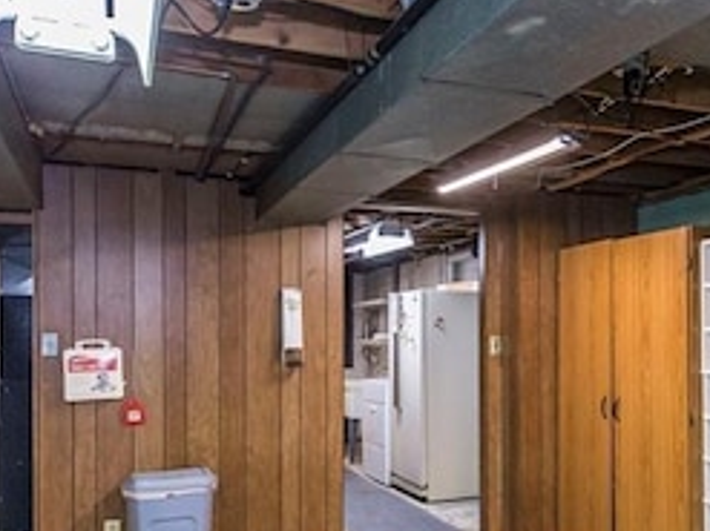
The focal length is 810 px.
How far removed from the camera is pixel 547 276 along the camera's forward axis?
527cm

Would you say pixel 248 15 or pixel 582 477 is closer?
pixel 248 15

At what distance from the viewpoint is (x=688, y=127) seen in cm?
348

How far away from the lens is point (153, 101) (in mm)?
3617

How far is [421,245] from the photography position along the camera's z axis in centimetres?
809

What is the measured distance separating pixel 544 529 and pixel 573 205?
2163 mm

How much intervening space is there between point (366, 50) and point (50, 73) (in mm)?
1198

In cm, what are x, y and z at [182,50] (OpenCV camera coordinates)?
(-51, -68, 291)

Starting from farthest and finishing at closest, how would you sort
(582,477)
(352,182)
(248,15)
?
(582,477) → (352,182) → (248,15)

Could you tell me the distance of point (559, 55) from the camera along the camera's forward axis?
6.37ft

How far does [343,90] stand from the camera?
2.98 m

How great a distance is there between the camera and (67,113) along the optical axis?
12.6 ft

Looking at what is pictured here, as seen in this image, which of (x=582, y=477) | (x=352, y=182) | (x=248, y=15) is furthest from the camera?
(x=582, y=477)

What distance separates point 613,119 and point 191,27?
6.02 ft

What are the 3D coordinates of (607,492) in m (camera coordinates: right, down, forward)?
(1.45, 1.30, 4.37)

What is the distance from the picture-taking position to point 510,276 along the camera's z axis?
5.23 metres

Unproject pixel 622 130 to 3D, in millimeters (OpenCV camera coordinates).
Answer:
(1174, -591, 3445)

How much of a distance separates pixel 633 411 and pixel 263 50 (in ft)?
8.71

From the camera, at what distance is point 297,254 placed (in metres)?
5.11

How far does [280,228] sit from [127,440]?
1459mm

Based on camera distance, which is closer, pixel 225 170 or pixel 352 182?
pixel 352 182

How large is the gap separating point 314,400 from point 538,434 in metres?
1.46
